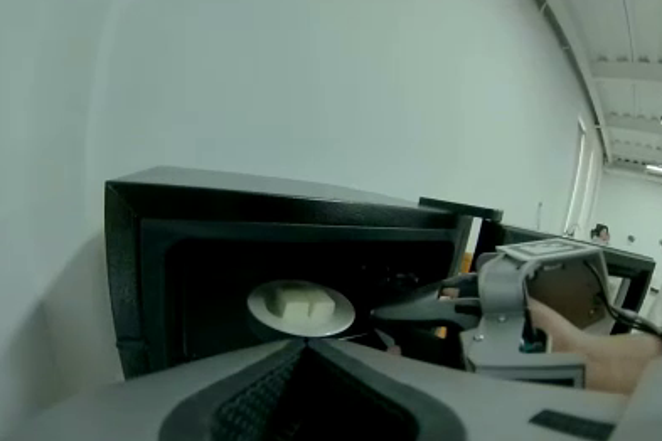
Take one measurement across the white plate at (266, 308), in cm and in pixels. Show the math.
Physical size ≈ 15.2 cm
Edges: (246, 301), (355, 316)
Apparent size = √((355 − 246)² + (316 − 301)²) = 110 px
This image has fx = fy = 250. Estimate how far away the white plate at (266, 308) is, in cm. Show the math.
Distance from the camera = focal length × physical size ÷ apparent size = 250 × 15.2 ÷ 110 = 34.5 cm
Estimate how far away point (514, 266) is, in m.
0.14
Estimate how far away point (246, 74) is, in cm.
57.4
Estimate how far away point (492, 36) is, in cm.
95.8
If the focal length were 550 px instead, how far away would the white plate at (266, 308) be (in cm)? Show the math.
Distance from the camera = focal length × physical size ÷ apparent size = 550 × 15.2 ÷ 110 = 76.0 cm
